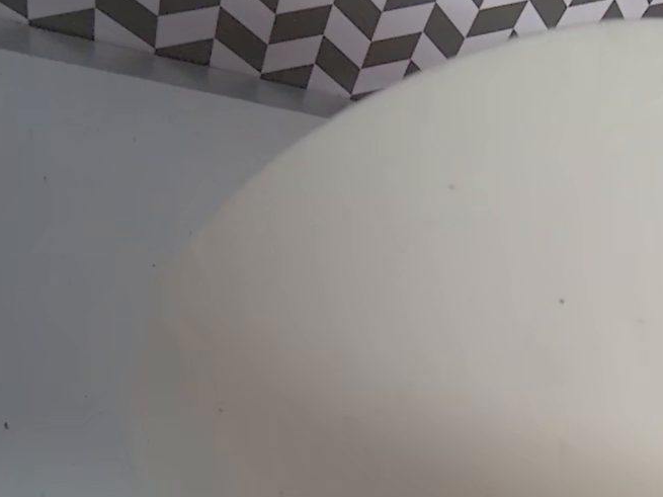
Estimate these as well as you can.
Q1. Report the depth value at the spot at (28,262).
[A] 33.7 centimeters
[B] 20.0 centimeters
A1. [A] 33.7 centimeters

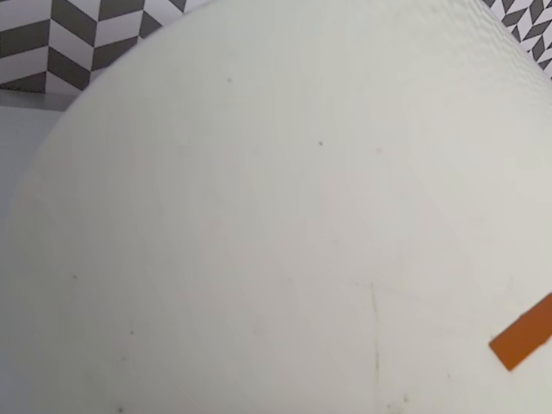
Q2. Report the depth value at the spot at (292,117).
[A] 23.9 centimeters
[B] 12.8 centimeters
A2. [B] 12.8 centimeters

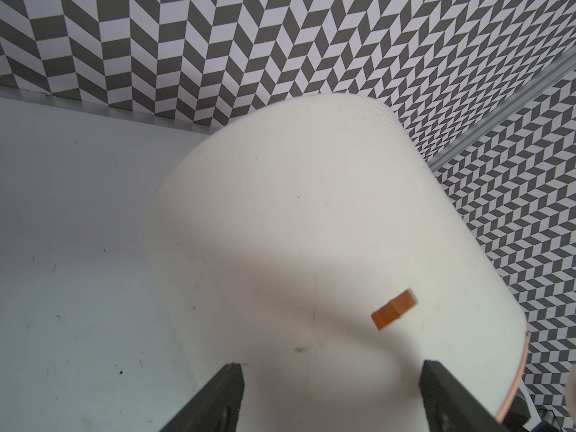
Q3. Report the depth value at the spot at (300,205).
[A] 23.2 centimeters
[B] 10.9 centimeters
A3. [B] 10.9 centimeters

